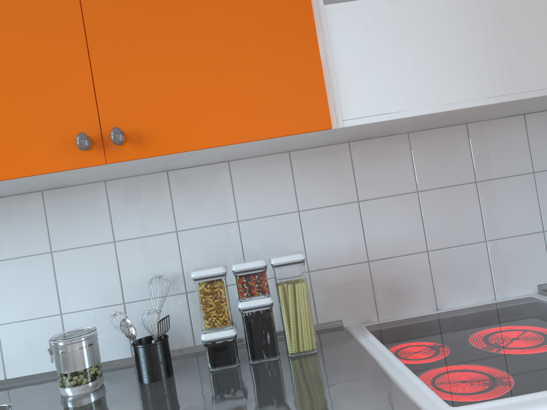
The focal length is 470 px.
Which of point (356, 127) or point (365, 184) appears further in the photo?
point (365, 184)

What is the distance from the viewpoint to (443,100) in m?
1.11

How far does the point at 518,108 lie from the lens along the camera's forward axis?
1305 millimetres

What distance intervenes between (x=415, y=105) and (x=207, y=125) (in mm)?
487

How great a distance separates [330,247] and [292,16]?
2.24ft

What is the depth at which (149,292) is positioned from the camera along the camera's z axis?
1365mm

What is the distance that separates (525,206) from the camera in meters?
1.47

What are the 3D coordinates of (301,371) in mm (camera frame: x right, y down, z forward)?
(100, 404, 1114)

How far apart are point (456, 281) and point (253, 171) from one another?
0.71 m

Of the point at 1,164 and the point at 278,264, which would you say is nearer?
the point at 1,164

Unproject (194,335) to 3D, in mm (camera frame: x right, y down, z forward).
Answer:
(-195, 408, 1422)

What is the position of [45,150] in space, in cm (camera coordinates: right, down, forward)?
(-48, -11, 106)

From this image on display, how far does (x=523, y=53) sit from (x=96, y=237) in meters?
1.24

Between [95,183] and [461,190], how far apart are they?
1.12 metres

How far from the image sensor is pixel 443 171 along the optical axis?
1.46 m

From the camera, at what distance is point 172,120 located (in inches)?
42.1

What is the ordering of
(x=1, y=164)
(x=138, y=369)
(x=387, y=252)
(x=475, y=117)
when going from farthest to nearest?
(x=387, y=252) > (x=475, y=117) > (x=138, y=369) > (x=1, y=164)

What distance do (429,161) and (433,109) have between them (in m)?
0.38

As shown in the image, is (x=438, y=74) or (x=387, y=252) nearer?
(x=438, y=74)

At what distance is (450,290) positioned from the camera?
1458mm

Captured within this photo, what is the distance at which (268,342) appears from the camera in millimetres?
1220

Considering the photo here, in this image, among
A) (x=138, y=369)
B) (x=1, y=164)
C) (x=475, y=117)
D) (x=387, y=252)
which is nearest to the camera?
(x=1, y=164)

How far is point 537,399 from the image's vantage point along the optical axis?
2.67 feet
